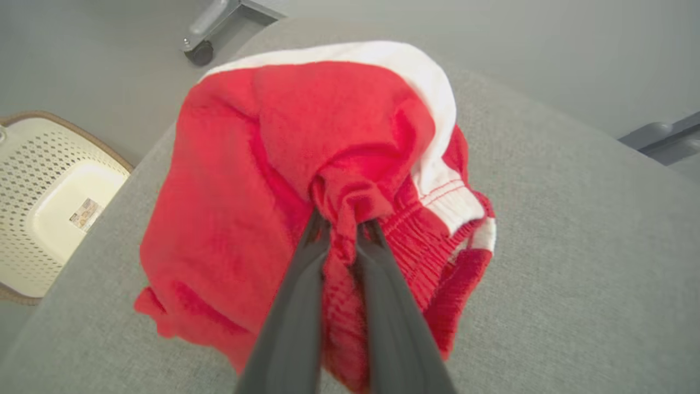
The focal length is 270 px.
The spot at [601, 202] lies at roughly 21.3 centimetres from the camera.
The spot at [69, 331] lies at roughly 16.6 centimetres from the camera.
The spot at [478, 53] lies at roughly 50.1 centimetres from the camera.
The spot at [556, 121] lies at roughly 24.6 centimetres from the camera.
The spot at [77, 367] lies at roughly 15.9 centimetres from the camera.
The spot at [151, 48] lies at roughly 67.9 centimetres from the camera.
